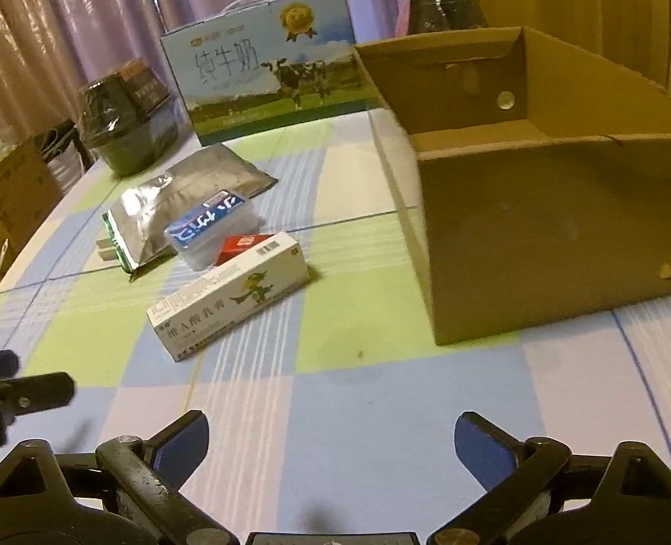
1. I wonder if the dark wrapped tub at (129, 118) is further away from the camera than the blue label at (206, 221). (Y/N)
Y
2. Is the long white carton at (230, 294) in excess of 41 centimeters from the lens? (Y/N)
N
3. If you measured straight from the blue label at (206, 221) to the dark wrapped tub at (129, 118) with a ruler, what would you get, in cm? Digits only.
33
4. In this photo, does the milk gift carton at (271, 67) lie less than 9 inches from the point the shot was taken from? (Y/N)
N
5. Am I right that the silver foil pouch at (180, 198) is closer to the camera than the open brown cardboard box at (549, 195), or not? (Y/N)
N
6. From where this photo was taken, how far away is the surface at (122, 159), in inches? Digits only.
24
